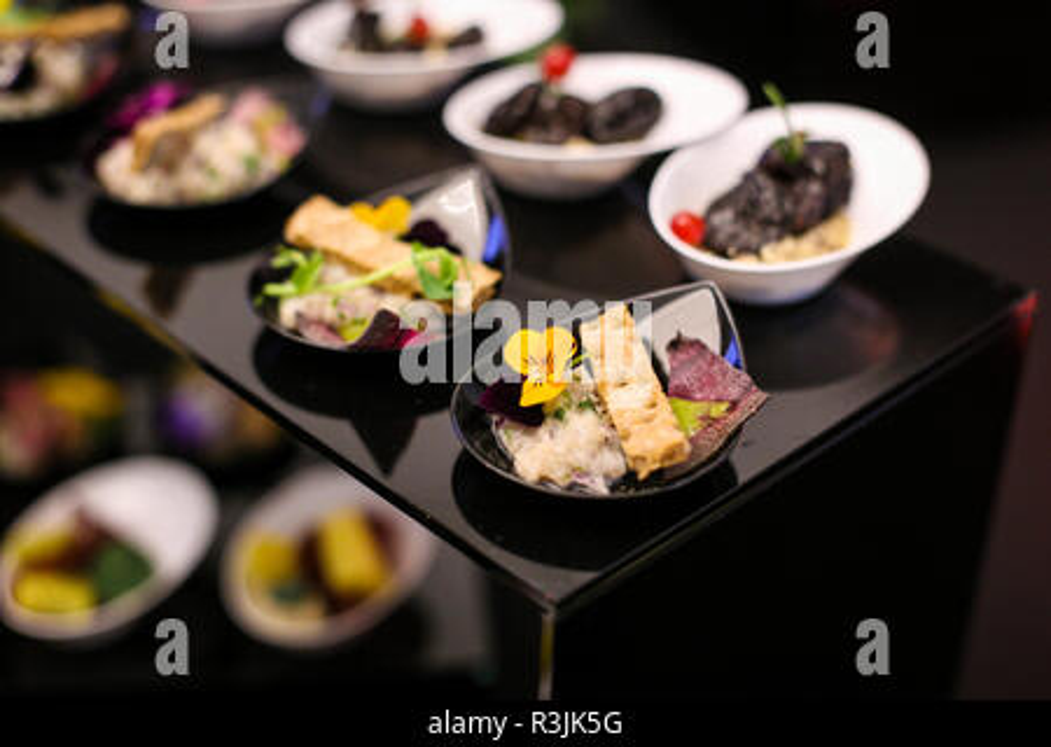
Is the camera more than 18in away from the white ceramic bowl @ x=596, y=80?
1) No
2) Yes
2)
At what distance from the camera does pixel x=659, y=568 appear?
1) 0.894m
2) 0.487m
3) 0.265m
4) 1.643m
2)
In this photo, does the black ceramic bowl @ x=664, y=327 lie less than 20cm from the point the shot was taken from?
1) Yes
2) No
2)
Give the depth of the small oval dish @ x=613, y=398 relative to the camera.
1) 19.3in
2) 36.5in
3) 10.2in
1)
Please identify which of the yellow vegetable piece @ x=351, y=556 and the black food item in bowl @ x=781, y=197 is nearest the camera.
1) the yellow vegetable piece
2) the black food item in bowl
2)
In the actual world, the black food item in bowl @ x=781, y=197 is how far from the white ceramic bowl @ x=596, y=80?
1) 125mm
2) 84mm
1)
